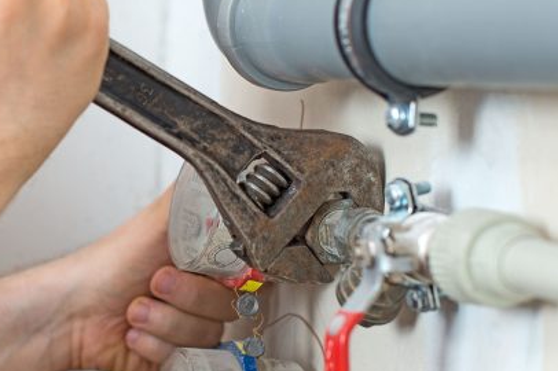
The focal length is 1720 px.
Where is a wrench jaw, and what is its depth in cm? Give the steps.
Position in the image: (301, 199)
Edge pixels: (254, 267), (344, 135)
Span in pixels = √((344 − 254)² + (267 − 135)²) = 160 px
Physical span ≈ 8.0 cm
Depth = focal length × physical span ÷ span in pixels = 1720 × 8.0 ÷ 160 = 86.0 cm
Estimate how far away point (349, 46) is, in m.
0.769
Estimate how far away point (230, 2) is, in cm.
90.0
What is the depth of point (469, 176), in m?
0.787
